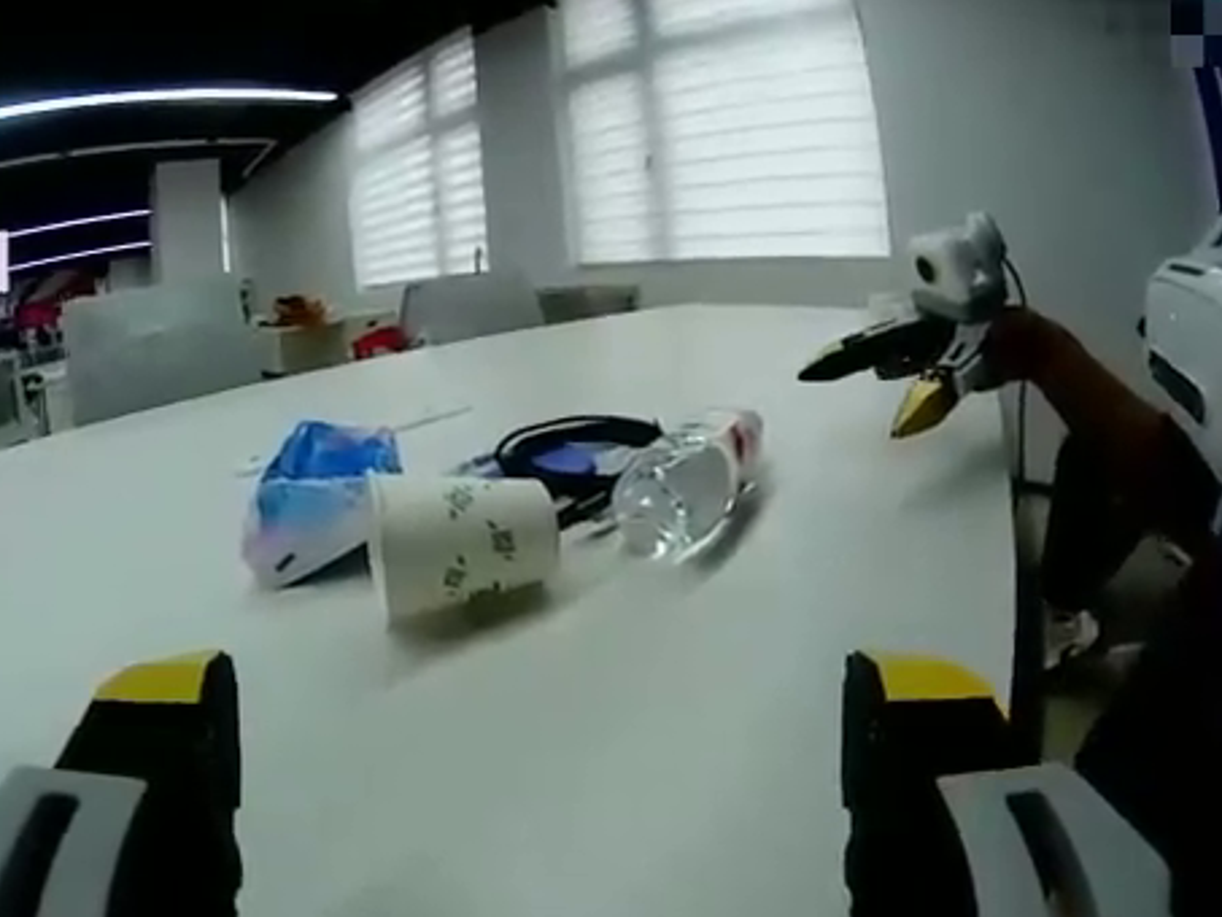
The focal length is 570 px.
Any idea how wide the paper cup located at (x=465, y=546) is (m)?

0.059

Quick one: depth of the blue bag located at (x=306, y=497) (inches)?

11.0

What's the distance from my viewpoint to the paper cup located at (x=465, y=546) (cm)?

24.0

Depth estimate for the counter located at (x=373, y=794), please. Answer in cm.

14.9

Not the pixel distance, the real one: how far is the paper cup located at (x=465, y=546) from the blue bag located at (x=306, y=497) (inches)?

4.0

